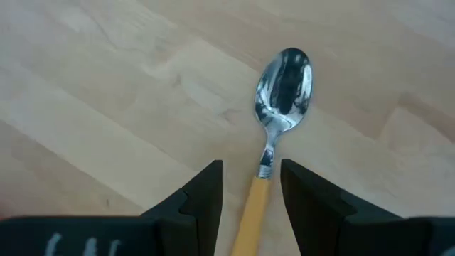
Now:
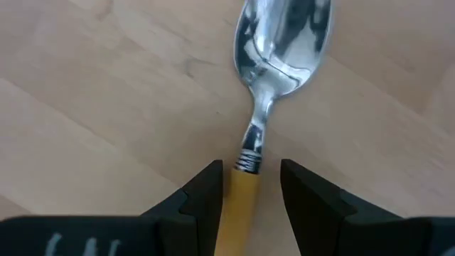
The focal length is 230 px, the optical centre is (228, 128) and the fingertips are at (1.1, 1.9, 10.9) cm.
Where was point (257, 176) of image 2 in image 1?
[270, 180]
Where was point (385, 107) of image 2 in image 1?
[352, 136]
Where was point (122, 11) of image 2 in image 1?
[187, 82]
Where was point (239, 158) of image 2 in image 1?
[258, 171]
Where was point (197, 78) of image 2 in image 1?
[231, 121]
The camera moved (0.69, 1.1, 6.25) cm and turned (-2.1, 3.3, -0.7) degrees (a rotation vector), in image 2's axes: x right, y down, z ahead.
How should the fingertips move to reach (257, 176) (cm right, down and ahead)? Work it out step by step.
Same point in image 1: (270, 180)
Lens distortion: small
Corrected for the turn = (270, 180) rotated by (2.1, -3.3, 0.7) degrees = (256, 171)
Disparity in y = 171 − 176 = -5 px, too small to triangulate
Depth by eye ≈ 9.5 cm
Right of the camera = (x − centre x) × depth ÷ focal length = (257 − 228) × 9.5 ÷ 230 = 1.2 cm
Down from the camera = (y − centre y) × depth ÷ focal length = (176 − 128) × 9.5 ÷ 230 = 2.0 cm
From the fingertips = (right, down, depth) − fingertips = (1.2, 2.0, 9.5) − (1.1, 1.9, 10.9) = (0.1, 0.1, -1.4) cm
Between the fingers? yes
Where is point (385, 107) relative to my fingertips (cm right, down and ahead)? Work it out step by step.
Same point in image 1: (352, 136)
Lens distortion: small
Corrected for the turn = (352, 136) rotated by (2.1, -3.3, 0.7) degrees = (335, 129)
Disparity in x = 335 − 385 = -50 px
Pixels from centre = 335 − 228 = 107 px
Depth = (focal length × move right − pixels from centre × move ahead) ÷ disparity = (230 × 0.69 − 107 × 6.25) ÷ (-50) = (158.7 − 668.75) ÷ (-50) = -510.05 ÷ (-50) = 10.2 cm
Right of the camera = (x − centre x) × depth ÷ focal length = (385 − 228) × 10.2 ÷ 230 = 7.0 cm
Down from the camera = (y − centre y) × depth ÷ focal length = (107 − 128) × 10.2 ÷ 230 = -0.9 cm
From the fingertips = (right, down, depth) − fingertips = (7.0, -0.9, 10.2) − (1.1, 1.9, 10.9) = (5.9, -2.8, -0.7) cm
Between the fingers? no
